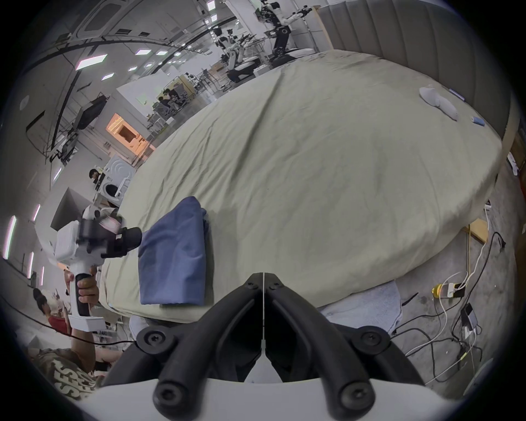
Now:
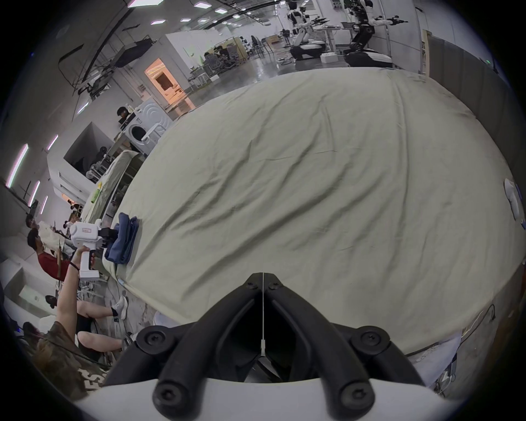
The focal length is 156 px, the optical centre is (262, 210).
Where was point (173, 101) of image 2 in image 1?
[139, 151]
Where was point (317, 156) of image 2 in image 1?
[191, 173]
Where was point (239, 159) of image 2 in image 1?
[157, 193]
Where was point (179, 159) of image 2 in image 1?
[133, 204]
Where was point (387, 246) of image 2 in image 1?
[215, 216]
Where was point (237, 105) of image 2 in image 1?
[167, 150]
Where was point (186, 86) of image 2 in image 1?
[147, 134]
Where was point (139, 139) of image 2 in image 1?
[113, 195]
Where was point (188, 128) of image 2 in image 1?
[140, 178]
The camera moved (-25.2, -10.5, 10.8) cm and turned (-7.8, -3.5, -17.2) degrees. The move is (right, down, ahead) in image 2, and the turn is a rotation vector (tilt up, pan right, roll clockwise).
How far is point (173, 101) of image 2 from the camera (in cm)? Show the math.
Match in image 1: (139, 151)
Lens distortion: too large to triangulate
Depth ~ 522.1 cm
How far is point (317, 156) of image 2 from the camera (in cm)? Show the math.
Match in image 1: (191, 173)
Lens distortion: too large to triangulate
Depth ~ 30.4 cm
